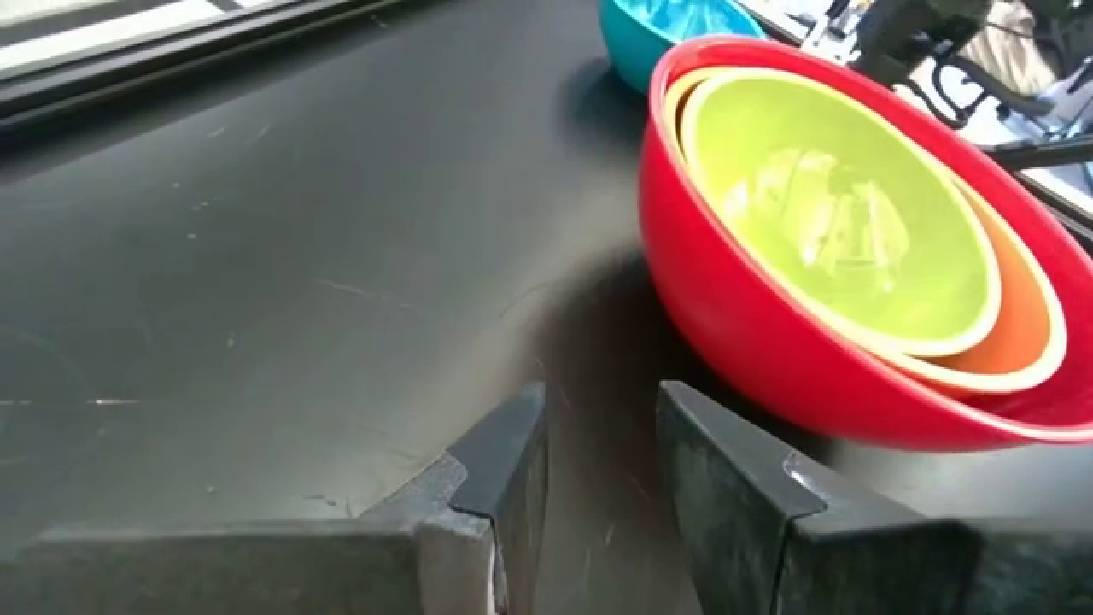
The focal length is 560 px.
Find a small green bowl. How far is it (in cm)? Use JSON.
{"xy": [844, 210], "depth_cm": 32.9}
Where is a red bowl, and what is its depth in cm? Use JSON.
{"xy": [817, 381], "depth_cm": 21.0}
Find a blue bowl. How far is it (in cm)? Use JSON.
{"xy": [642, 24], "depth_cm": 42.2}
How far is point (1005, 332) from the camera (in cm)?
26.8
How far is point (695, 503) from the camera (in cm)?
8.4
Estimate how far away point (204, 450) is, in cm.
19.5
